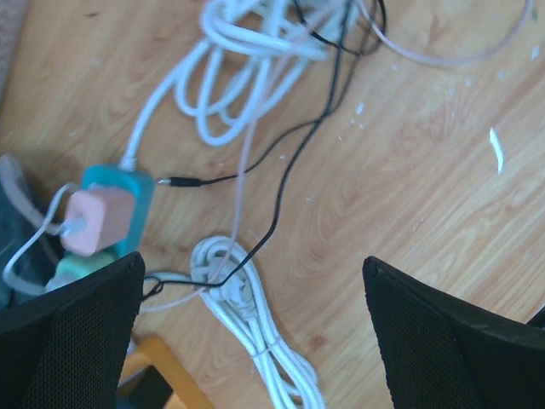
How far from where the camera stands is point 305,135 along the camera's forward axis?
0.29 meters

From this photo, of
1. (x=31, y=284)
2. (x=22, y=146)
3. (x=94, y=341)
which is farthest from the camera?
(x=22, y=146)

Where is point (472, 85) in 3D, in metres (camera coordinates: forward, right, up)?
(0.280, 0.148, 0.088)

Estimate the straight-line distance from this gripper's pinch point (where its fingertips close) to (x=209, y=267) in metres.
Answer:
0.15

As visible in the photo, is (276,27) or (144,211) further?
(144,211)

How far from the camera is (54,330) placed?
0.08 metres

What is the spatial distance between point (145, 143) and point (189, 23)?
10.3cm

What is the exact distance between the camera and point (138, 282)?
0.14m

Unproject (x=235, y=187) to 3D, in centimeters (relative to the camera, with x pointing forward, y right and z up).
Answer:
(30.7, -3.1, 1.5)

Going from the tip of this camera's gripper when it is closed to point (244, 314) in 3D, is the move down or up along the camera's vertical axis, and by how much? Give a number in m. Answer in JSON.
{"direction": "down", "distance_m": 0.068}

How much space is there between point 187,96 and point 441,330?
0.867ft

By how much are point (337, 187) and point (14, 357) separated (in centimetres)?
25.9

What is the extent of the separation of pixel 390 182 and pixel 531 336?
0.775 ft

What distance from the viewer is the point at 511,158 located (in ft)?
0.94

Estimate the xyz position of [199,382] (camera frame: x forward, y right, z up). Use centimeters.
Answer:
(33.8, -6.9, -16.6)

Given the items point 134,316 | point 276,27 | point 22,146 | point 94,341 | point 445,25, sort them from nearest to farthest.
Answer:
point 94,341 → point 134,316 → point 276,27 → point 445,25 → point 22,146

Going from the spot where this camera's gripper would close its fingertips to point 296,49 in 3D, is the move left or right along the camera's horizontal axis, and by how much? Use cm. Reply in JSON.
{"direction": "right", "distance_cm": 2.4}

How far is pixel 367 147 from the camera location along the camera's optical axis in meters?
0.29

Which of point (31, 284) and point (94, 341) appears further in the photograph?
point (31, 284)

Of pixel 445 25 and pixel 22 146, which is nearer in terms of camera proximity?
pixel 445 25

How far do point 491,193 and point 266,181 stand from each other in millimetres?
175

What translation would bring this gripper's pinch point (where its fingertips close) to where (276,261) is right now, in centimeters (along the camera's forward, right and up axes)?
(16.5, 1.2, -2.8)

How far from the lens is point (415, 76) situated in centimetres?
28.2

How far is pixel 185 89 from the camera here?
0.891ft

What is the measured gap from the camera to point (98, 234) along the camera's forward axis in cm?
24.3

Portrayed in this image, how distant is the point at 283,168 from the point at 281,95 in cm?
6.0

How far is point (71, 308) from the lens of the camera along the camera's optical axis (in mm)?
86
